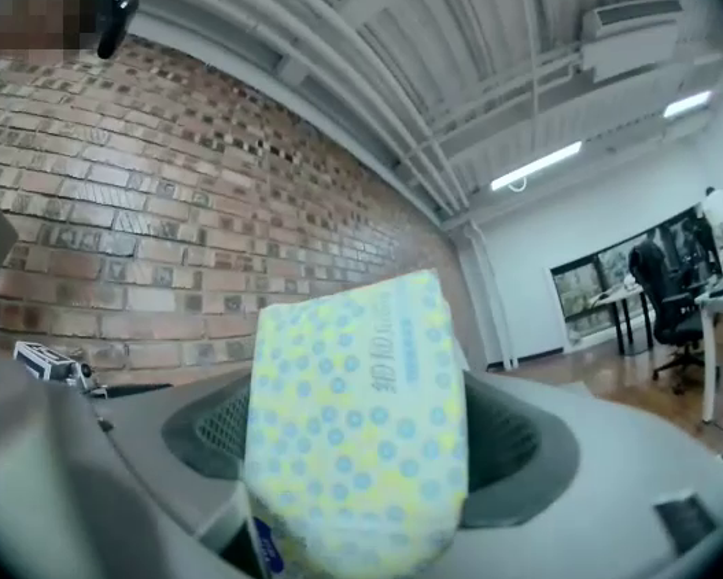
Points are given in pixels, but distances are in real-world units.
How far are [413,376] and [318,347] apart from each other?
44 mm

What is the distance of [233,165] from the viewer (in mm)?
586

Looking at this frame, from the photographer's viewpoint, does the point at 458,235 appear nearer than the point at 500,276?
No

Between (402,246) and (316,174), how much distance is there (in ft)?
2.859

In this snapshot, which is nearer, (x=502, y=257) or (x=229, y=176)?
(x=229, y=176)

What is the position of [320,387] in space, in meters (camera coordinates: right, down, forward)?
(-0.018, 0.043, 0.086)

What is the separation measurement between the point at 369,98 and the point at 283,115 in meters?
0.607

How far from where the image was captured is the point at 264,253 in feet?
2.059

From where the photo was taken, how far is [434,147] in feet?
5.237

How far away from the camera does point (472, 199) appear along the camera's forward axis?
289.9cm

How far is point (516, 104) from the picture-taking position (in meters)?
1.328

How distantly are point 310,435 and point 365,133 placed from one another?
2359 millimetres

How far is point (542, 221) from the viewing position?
8.655ft

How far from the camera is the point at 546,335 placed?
8.878 ft

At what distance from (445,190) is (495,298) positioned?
2.016 m

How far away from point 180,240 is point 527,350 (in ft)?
13.799

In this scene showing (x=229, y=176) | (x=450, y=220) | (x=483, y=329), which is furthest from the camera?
(x=483, y=329)

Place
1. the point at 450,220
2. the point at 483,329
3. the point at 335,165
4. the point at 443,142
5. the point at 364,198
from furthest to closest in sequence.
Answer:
the point at 483,329
the point at 450,220
the point at 443,142
the point at 364,198
the point at 335,165

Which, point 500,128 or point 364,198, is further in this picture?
point 500,128

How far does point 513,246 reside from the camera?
2.969m

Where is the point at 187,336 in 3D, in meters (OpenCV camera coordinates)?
(-0.408, 0.120, 0.401)

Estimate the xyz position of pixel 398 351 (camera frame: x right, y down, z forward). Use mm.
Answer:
(15, 26, 84)

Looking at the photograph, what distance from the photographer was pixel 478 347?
2996 mm
